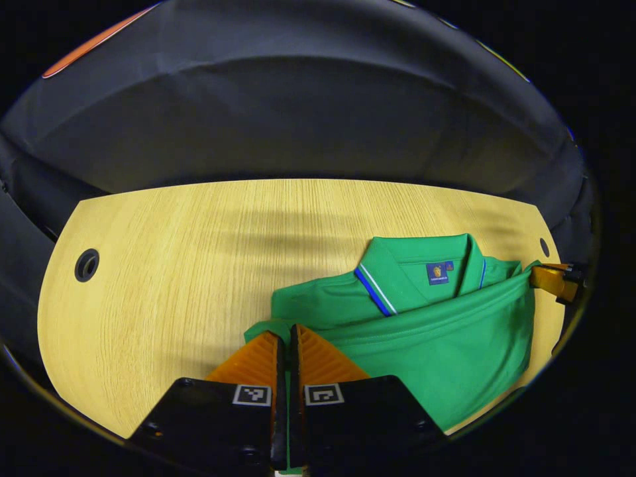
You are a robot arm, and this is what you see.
Input: Am I right that the surface at (305, 279) is closer to the camera than the surface at (252, 352), or not?
Output: No
Input: The surface at (450, 196) is less than 0.1 metres from camera, true?
Output: No
Input: What distance separates the surface at (303, 244) from the surface at (252, 352), in m?
Output: 0.153
Input: Estimate the distance between the camera and the surface at (423, 118). Use m.
Output: 0.198
